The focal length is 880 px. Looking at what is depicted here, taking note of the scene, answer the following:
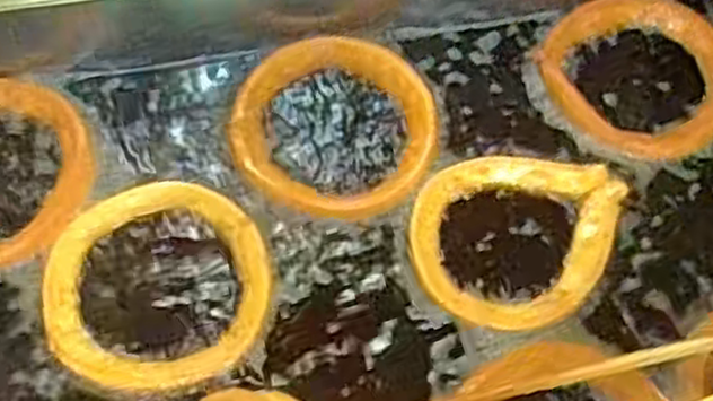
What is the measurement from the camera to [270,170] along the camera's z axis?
2.288 feet

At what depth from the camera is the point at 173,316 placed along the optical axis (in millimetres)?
632

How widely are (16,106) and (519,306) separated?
434 millimetres

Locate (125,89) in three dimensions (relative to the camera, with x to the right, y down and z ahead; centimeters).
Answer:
(-19.4, -9.3, 73.4)

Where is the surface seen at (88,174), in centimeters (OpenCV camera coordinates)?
(-21.2, -2.1, 69.1)

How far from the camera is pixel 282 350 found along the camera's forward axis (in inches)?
24.44

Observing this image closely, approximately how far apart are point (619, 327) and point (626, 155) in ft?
0.516

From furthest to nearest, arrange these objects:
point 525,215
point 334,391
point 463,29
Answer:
point 463,29 > point 525,215 > point 334,391

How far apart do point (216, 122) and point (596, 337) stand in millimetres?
341

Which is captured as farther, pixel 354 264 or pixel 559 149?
pixel 559 149

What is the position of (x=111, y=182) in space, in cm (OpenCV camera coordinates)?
(-19.4, -1.4, 68.9)

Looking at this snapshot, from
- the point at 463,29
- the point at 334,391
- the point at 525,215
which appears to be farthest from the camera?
the point at 463,29

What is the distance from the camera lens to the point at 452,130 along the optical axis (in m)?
0.724

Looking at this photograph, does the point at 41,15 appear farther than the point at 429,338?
Yes

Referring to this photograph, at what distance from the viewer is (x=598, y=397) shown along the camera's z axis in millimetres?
604

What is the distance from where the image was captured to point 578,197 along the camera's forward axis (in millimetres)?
699

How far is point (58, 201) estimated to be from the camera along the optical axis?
67.8 centimetres

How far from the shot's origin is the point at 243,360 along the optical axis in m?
0.614

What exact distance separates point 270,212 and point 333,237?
5.3cm

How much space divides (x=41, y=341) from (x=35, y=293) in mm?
41

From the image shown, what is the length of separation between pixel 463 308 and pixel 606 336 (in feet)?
0.344

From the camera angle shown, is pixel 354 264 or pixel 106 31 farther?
pixel 106 31

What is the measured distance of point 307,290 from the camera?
0.646 metres
